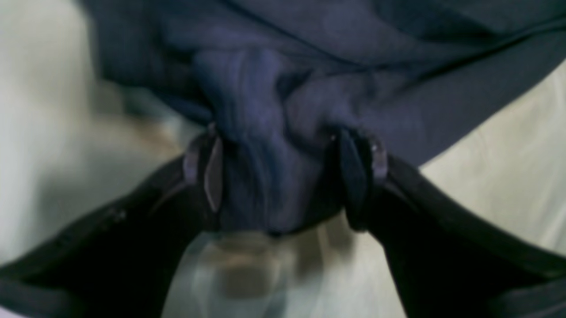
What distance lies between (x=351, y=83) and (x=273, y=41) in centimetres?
4.9

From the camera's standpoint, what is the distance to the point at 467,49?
15.5 cm

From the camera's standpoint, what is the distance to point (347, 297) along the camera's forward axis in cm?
14.1

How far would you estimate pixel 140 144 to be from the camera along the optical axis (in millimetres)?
107

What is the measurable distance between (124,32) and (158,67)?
19 mm

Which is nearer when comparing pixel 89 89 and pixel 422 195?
pixel 422 195

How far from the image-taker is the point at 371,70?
0.143 m

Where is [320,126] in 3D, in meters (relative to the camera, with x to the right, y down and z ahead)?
(0.017, -0.018, 0.125)

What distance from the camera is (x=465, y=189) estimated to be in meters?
0.170

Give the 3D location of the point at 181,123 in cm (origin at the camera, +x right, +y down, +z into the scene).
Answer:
(-5.0, -1.8, 11.3)

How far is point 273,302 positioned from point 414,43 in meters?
0.171

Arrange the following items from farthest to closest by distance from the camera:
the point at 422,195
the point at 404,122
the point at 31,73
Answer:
the point at 404,122 > the point at 31,73 > the point at 422,195

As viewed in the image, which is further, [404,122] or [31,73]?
[404,122]

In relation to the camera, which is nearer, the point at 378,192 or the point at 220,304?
the point at 378,192

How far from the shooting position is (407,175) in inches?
2.92

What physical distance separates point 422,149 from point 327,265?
0.090 m

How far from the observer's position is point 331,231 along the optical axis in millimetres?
139

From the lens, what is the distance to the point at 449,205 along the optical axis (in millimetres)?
62

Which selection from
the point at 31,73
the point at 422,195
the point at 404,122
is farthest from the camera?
the point at 404,122

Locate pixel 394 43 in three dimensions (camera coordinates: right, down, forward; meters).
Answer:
(0.063, -0.070, 0.142)

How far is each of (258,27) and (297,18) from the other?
2.1 centimetres

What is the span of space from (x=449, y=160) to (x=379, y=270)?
0.287 feet

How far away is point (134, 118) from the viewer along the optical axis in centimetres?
10.7
